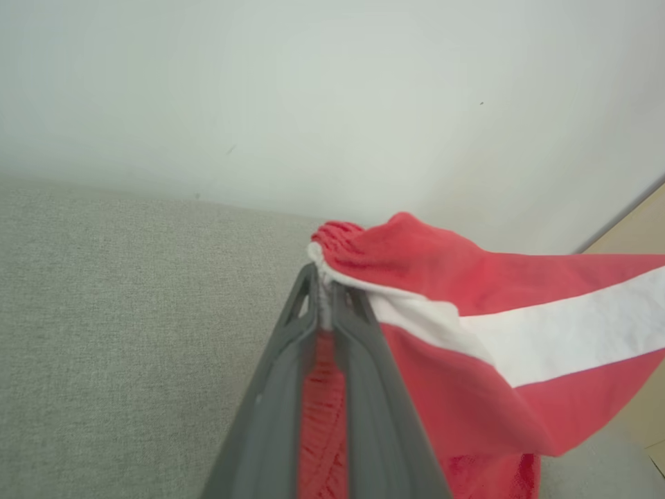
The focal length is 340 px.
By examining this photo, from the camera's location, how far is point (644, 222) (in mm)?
911

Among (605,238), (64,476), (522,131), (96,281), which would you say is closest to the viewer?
(64,476)

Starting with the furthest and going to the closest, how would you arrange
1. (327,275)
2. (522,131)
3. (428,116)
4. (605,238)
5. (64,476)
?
(605,238)
(522,131)
(428,116)
(64,476)
(327,275)

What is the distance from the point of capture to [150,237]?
0.926ft

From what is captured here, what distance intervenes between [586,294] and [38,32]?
0.510 m

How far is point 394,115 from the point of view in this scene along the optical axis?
53.7cm

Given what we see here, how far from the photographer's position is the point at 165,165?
0.452 m

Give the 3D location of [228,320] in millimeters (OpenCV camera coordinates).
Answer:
(-80, 55, 252)

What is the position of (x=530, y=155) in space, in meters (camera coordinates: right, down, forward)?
(0.419, -0.199, 0.727)

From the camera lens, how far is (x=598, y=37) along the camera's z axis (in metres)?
0.570

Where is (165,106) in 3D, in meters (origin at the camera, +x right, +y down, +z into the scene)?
(-0.202, -0.174, 0.403)

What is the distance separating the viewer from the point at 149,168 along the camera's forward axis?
0.445m

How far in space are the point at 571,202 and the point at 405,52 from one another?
2.379ft

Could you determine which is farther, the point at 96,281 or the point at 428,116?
the point at 428,116

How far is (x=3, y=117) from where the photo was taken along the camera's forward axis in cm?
34.3

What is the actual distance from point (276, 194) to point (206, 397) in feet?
1.303

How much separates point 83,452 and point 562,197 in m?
1.065

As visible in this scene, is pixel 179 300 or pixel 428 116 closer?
pixel 179 300

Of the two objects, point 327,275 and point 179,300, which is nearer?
point 327,275

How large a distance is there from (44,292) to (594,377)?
1.081ft

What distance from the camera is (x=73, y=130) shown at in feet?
1.246

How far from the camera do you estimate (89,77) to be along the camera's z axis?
0.353m

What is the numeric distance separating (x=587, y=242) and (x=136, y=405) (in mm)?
1391
